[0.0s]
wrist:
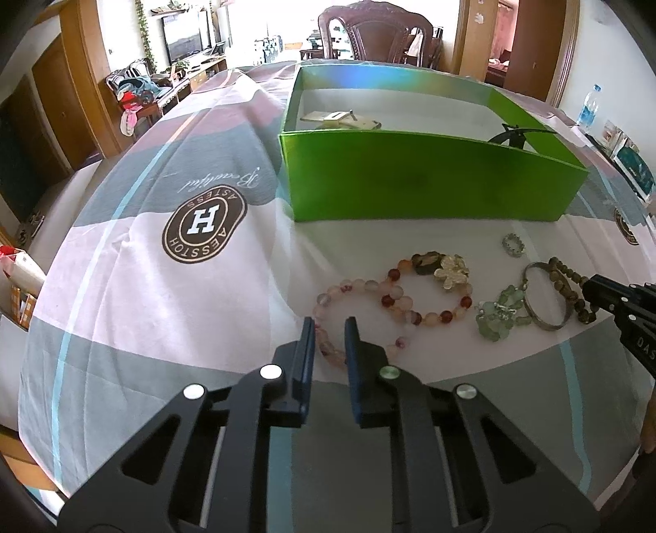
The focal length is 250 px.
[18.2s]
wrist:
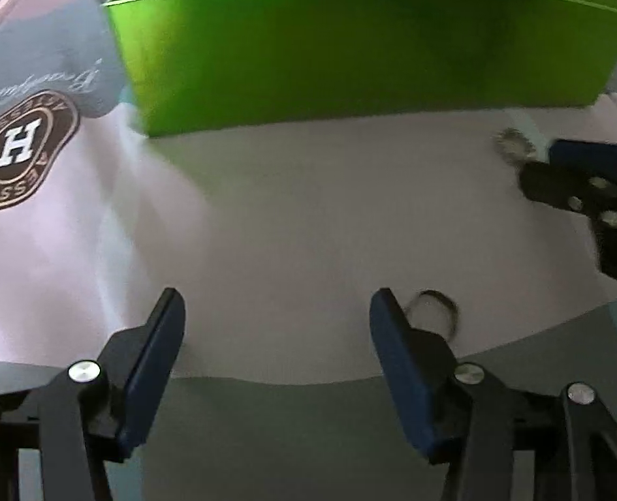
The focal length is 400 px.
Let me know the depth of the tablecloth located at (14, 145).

About 17.0 centimetres

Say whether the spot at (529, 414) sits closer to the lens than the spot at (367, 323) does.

Yes

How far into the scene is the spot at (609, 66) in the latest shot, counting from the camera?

About 17.6 centimetres

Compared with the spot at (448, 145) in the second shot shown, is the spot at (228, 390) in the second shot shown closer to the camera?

Yes

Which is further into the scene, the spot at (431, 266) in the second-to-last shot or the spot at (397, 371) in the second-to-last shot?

The spot at (431, 266) in the second-to-last shot

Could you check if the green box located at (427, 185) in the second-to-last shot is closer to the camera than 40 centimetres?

Yes

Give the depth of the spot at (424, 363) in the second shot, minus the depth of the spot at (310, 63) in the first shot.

-44.4 centimetres

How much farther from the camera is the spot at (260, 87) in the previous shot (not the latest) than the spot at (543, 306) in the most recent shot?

25.4 centimetres

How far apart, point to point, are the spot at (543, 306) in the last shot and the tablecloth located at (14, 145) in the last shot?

About 26.8 centimetres

